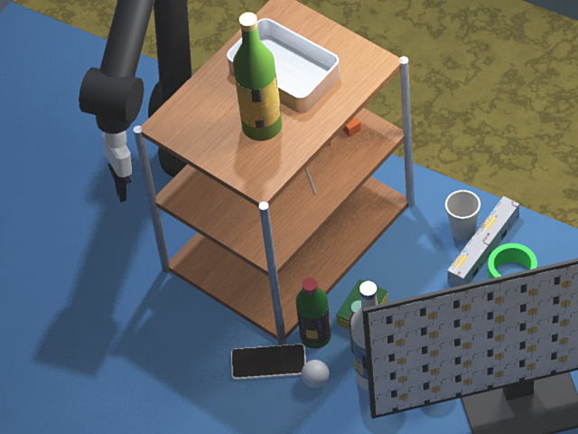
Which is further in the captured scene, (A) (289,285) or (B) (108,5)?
(B) (108,5)

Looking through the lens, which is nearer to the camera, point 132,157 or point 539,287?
point 539,287

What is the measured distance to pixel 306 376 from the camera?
14.436ft

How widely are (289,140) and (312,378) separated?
0.492 metres

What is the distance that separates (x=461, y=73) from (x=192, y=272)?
170.5cm

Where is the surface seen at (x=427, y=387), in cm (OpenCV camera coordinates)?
(26.1, 32.1, 425.0)

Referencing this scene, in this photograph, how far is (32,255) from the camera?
15.341 ft

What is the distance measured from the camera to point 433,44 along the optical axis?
6158 millimetres

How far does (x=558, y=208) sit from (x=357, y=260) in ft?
4.349

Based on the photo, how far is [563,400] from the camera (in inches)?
171.88

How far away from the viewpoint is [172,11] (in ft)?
14.547

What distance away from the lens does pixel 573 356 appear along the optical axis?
4283mm

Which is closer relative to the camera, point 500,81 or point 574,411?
point 574,411

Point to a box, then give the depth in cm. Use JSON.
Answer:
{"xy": [483, 242], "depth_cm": 455.5}

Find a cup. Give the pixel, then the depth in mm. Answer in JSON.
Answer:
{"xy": [462, 213], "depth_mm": 4627}

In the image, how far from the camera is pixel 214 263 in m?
4.610

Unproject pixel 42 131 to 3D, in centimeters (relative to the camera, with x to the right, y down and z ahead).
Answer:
(-53.1, -18.4, 487.0)

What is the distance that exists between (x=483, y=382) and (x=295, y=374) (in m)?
0.393

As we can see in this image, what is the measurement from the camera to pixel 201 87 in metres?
4.310
